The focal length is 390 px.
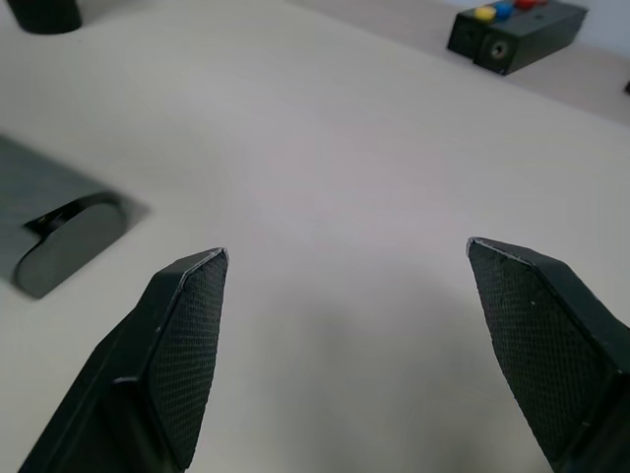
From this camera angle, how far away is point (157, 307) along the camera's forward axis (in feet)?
0.22

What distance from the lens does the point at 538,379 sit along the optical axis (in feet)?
0.23

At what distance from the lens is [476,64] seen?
404mm

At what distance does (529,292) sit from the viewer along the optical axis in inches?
2.93

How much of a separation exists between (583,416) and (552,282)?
0.88 inches

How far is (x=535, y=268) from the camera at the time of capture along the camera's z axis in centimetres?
7.3

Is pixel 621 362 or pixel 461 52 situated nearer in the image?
pixel 621 362

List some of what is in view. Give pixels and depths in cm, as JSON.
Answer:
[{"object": "case", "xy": [59, 232], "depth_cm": 18.2}]

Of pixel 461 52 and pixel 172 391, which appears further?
pixel 461 52

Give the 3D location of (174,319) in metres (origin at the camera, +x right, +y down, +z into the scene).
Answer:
(-0.023, 0.014, 0.067)

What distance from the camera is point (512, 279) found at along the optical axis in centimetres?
8.1

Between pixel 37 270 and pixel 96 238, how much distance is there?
0.03 meters

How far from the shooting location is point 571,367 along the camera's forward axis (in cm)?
6.3

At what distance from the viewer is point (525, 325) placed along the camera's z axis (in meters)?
0.08

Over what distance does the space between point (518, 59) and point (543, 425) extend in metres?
0.41

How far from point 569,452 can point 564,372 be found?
0.044 ft

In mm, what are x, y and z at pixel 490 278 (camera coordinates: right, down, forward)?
(43, 10, 91)

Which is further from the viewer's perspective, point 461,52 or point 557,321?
point 461,52
